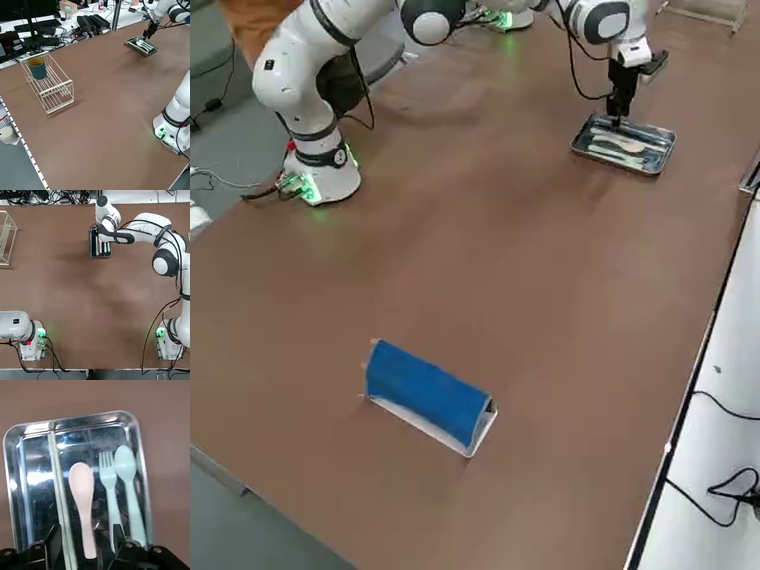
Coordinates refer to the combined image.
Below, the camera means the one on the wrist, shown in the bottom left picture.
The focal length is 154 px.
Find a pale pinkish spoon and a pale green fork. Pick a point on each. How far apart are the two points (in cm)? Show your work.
Pale pinkish spoon: at (82, 487), depth ~ 24.0 cm
Pale green fork: at (108, 475), depth ~ 24.1 cm
Gap in the image plane ~ 4.4 cm
Depth gap = 24.1 - 24.0 = 0.1 cm
Total distance = sqrt(gap in the image plane**2 + depth gap**2) = sqrt(4.4**2 + 0.1**2) = 4.4 cm
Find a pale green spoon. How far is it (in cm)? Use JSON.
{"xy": [126, 464], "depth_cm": 23.8}
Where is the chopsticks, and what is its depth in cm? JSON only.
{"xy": [58, 499], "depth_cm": 24.7}
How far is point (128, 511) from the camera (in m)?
0.240
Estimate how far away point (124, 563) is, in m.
0.079
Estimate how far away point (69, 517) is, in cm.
24.8
